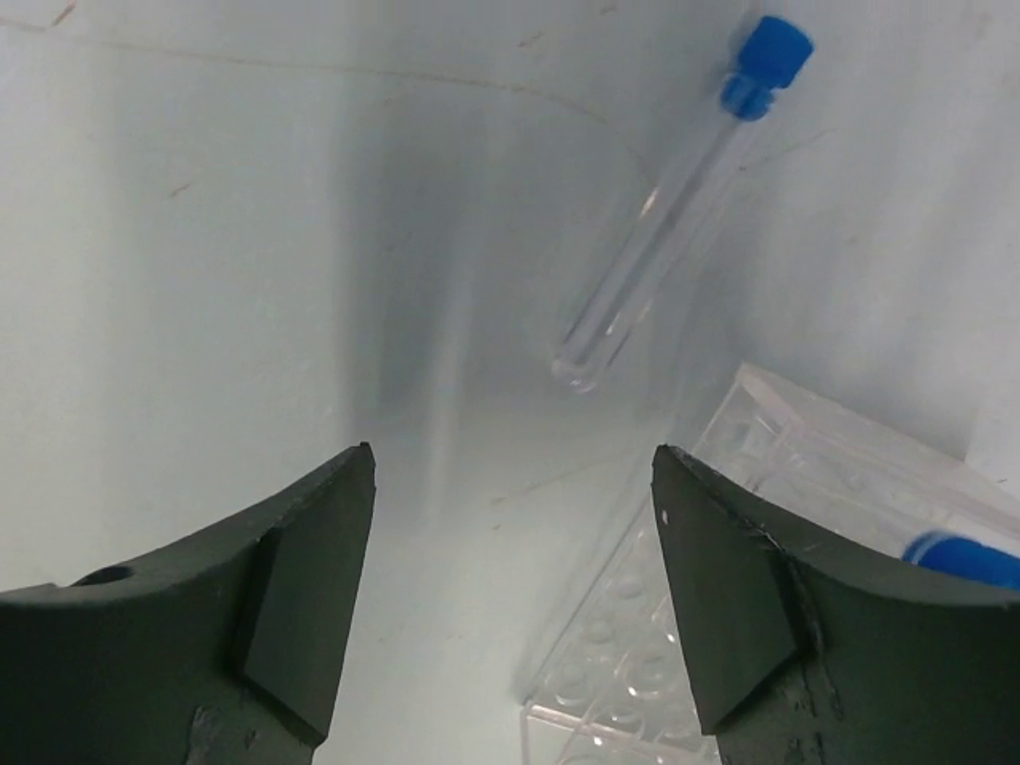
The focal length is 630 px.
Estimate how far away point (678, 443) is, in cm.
16.5
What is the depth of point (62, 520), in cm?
16.9
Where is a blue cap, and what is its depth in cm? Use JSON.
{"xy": [776, 48], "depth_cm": 12.5}
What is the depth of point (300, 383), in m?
0.15
